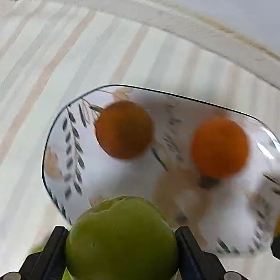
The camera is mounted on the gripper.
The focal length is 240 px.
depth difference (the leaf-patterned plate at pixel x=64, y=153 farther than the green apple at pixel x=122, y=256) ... 0.145 meters.
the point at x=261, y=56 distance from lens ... 0.286 meters.
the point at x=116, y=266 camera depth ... 0.079 meters.
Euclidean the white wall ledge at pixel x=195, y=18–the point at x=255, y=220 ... 0.257 meters.
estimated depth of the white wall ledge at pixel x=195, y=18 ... 0.282 meters.
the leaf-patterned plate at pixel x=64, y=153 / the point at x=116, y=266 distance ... 0.164 meters.
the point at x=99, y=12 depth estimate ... 0.314 meters.
